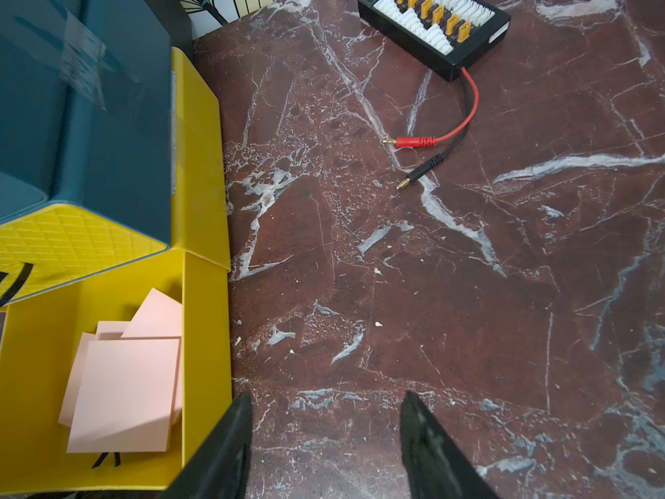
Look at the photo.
Question: The table at (493, 302) is it farther from camera than the surface at (76, 287)?
Answer: No.

Question: The surface at (523, 257) is it farther from camera than the surface at (522, 49)?
Answer: No.

Question: The surface at (198, 105) is it farther from camera than the surface at (99, 371)?
Answer: Yes.

